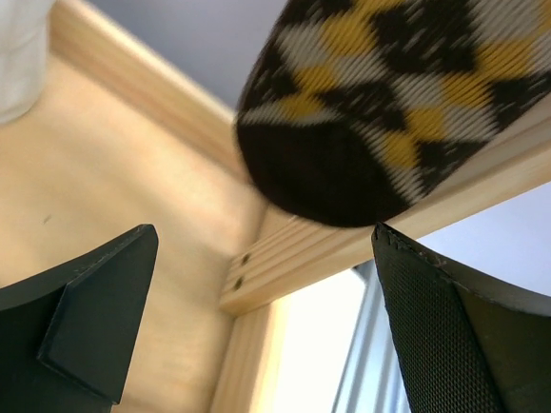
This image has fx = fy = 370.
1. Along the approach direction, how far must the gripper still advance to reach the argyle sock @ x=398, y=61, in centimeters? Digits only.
1.5
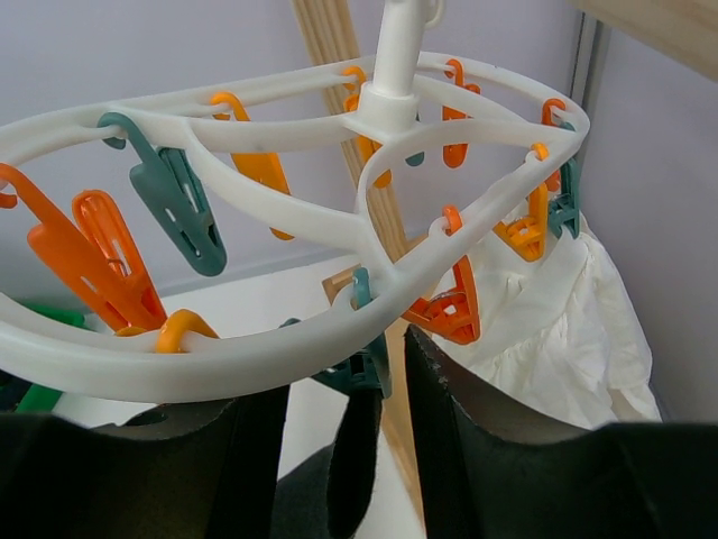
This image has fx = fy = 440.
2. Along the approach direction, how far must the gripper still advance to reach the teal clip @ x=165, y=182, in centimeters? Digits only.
3.7
